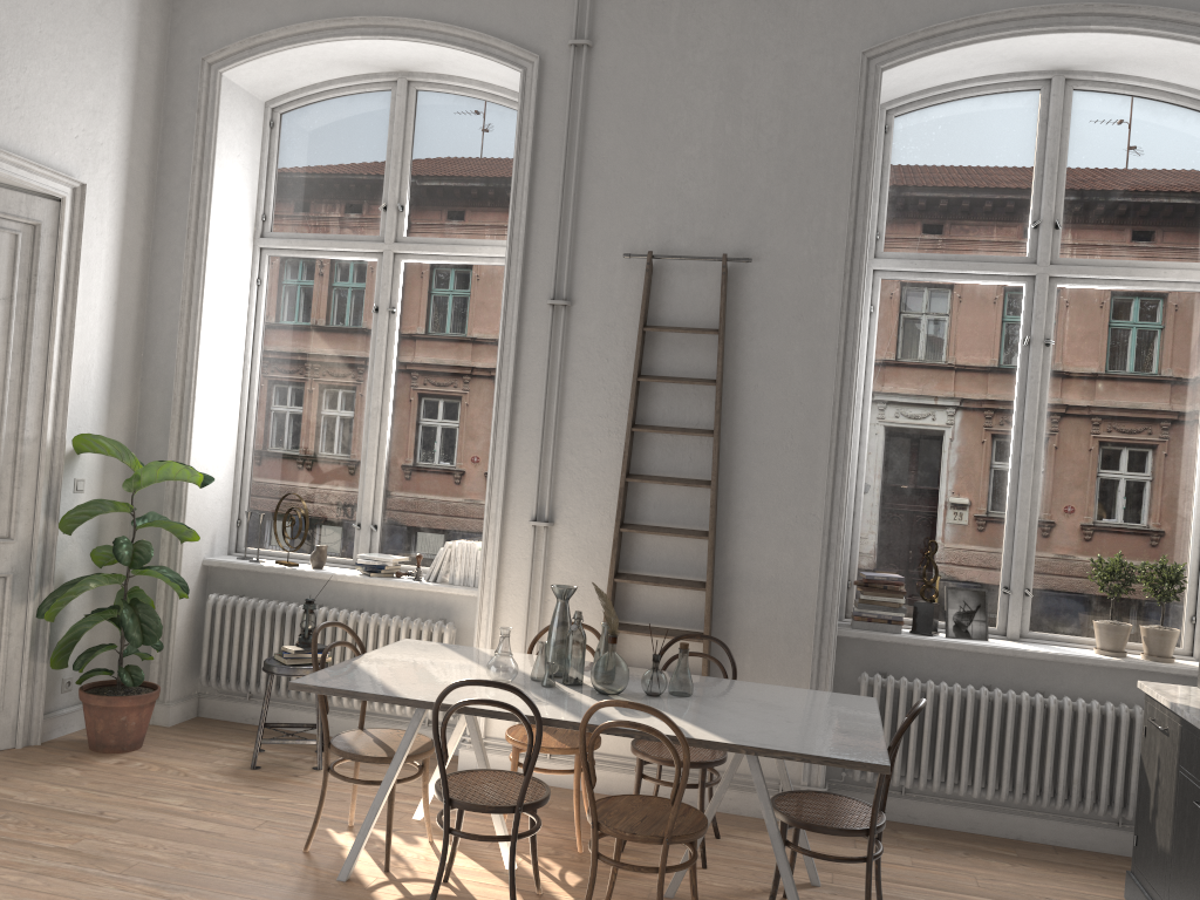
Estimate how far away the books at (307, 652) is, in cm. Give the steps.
Endpoints: (279, 652), (335, 649)
True size ≈ 29.7 cm
Apparent size = √((335 - 279)² + (652 - 649)²) = 56 px
Focal length ≈ 1040 px
Depth = focal length × true size / apparent size = 1040 × 29.7 / 56 = 551.6 cm
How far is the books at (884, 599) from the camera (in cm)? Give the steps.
Endpoints: (858, 599), (905, 600)
True size ≈ 24.8 cm
Apparent size = √((905 - 858)² + (600 - 599)²) = 47 px
Depth = focal length × true size / apparent size = 1040 × 24.8 / 47 = 548.8 cm
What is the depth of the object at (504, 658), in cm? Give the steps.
Endpoints: (501, 627), (511, 681)
True size ≈ 22.4 cm
Apparent size = √((511 - 501)² + (681 - 627)²) = 55 px
Depth = focal length × true size / apparent size = 1040 × 22.4 / 55 = 423.6 cm
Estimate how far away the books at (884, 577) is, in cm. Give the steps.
Endpoints: (858, 575), (904, 579)
True size ≈ 23.9 cm
Apparent size = √((904 - 858)² + (579 - 575)²) = 46 px
Depth = focal length × true size / apparent size = 1040 × 23.9 / 46 = 540.3 cm
